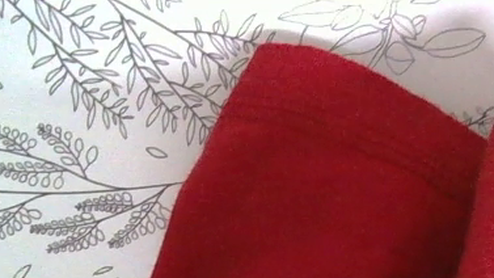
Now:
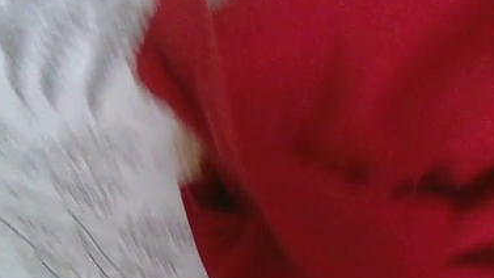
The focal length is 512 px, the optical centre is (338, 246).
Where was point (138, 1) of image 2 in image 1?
out of view
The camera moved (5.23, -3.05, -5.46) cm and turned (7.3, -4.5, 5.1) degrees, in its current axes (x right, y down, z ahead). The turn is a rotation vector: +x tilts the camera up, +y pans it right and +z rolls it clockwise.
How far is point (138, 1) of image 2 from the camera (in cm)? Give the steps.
In image 1: out of view, so can't triangulate
Depth ≈ 21.9 cm
